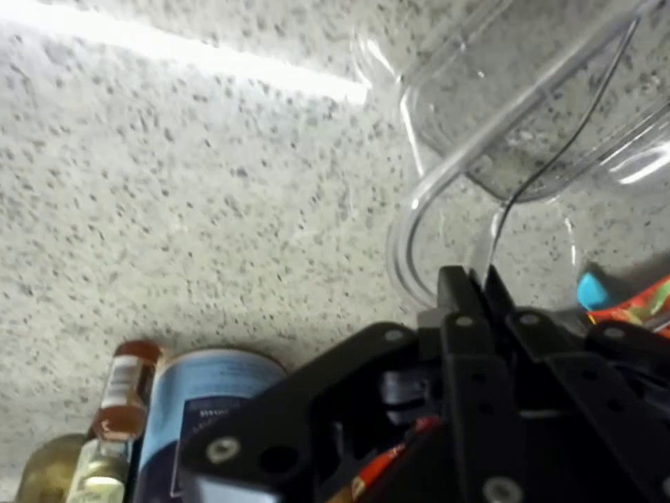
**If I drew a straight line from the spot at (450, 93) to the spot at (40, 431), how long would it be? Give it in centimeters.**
35.5 cm

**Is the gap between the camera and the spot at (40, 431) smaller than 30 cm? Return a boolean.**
false

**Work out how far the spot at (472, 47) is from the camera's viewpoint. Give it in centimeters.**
19.5 cm

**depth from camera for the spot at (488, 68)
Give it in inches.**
7.9 in

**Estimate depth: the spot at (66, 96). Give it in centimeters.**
20.2 cm

